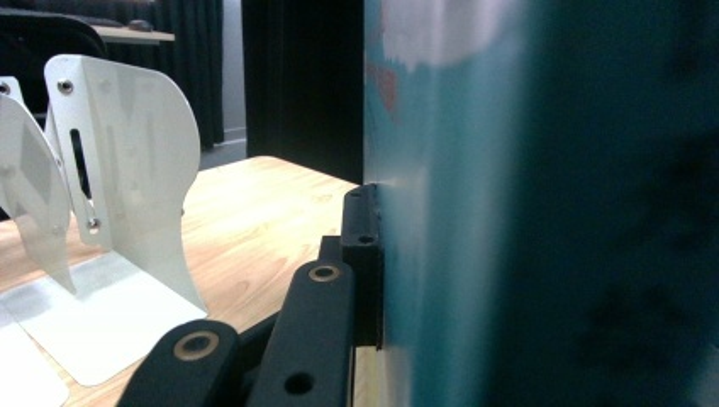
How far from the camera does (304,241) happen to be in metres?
0.397

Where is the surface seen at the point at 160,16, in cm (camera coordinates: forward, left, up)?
(180.7, 98.7, 93.1)

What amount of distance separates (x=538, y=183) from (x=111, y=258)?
1.260 feet

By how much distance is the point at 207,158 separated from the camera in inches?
96.20

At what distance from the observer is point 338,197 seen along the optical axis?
1.692ft

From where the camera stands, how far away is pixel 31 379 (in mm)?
218

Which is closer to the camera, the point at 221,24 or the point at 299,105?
the point at 299,105

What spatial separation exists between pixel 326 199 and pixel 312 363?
1.475 feet

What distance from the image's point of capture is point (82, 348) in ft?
0.794

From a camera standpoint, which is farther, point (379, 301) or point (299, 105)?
point (299, 105)

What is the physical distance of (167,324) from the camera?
0.268m

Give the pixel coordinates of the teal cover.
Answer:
(458,211)

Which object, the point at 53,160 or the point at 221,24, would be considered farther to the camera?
the point at 221,24

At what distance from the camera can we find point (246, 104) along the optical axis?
150.0 cm

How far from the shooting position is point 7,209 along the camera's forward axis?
0.891ft

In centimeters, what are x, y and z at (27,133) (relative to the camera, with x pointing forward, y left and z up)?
(21.2, 19.2, 4.1)

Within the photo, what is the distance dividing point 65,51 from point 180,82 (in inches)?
44.24

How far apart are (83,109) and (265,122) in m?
1.228
